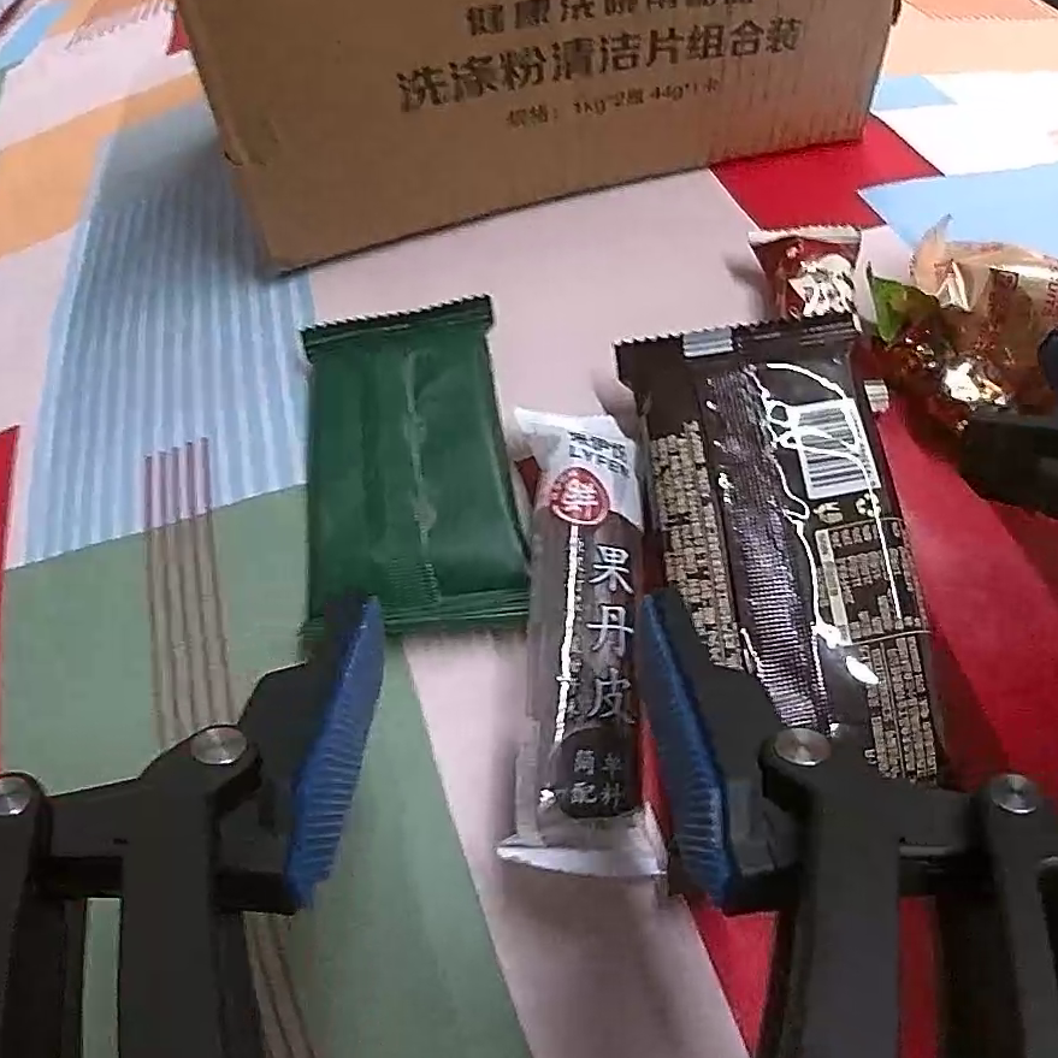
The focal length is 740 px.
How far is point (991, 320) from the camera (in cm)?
16.3
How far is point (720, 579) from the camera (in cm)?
14.0
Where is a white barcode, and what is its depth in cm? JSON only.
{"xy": [833, 451], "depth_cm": 15.0}
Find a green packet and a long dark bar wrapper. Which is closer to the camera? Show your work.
Green packet: at (412, 501), depth ≈ 16.7 cm
Long dark bar wrapper: at (773, 506), depth ≈ 14.6 cm
Comparison: 14.6 < 16.7
Answer: long dark bar wrapper
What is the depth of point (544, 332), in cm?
20.8
